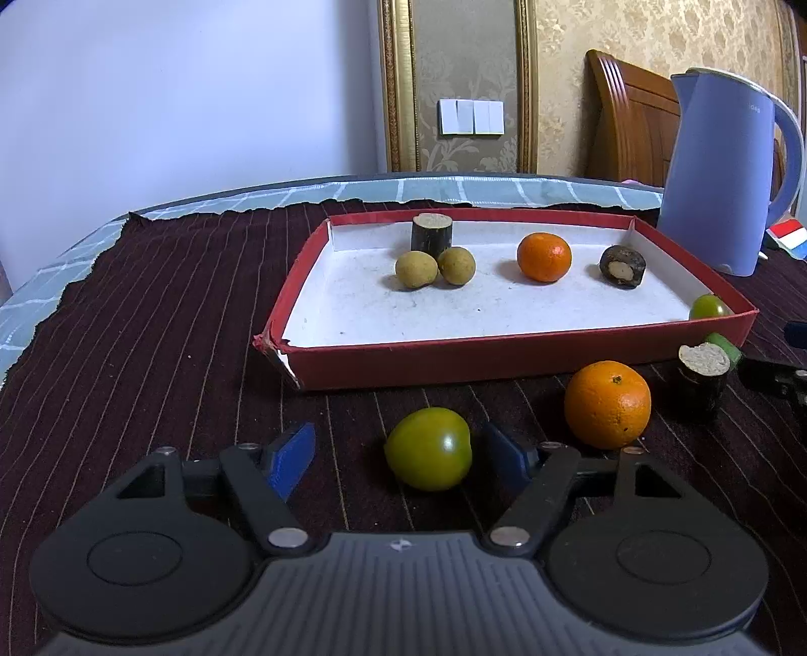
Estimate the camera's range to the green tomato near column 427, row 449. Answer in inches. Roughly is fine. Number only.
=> 5
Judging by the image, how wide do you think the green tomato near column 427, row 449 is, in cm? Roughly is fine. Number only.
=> 3
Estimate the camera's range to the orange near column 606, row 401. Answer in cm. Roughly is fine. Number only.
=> 14
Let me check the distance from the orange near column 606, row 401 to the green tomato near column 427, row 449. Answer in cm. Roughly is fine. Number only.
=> 8
